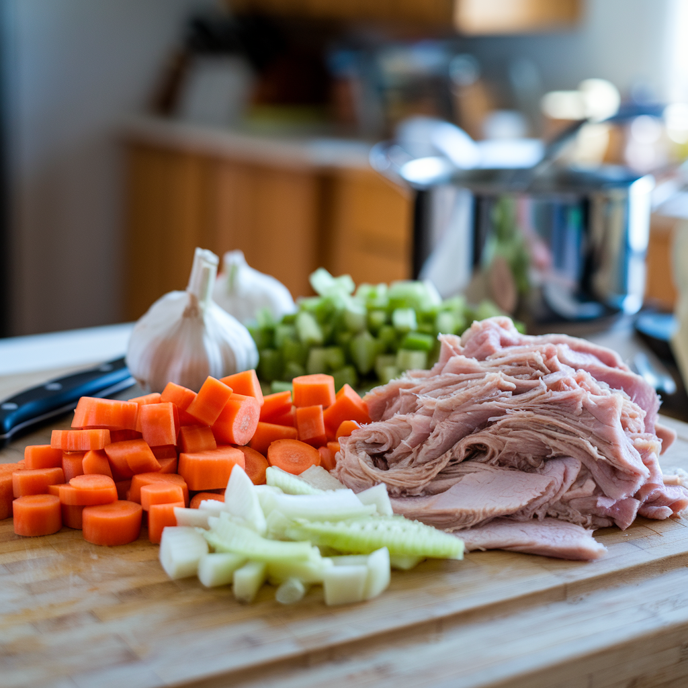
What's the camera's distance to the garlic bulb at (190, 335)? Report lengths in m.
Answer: 0.617 meters.
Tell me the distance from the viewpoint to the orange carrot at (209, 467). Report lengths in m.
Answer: 0.530 meters.
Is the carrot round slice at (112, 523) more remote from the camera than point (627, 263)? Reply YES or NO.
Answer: NO.
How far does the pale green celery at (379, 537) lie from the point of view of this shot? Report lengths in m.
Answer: 0.490 meters.
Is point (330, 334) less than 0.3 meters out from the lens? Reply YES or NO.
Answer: NO.
